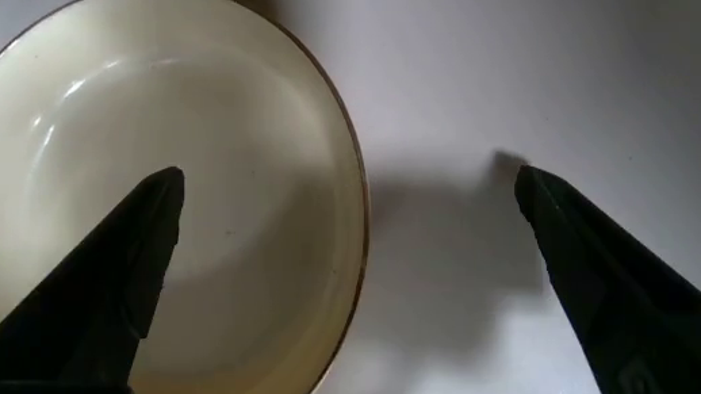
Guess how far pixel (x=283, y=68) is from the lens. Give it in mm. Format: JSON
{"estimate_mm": 150}
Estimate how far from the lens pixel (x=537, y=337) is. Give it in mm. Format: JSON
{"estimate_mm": 151}
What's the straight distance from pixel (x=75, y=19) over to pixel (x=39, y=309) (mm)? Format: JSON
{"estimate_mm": 118}
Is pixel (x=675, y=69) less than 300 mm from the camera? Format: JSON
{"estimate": true}
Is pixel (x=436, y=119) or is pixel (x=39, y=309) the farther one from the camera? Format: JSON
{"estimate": "pixel (x=436, y=119)"}
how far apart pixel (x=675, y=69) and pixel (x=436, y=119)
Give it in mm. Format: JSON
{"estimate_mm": 75}
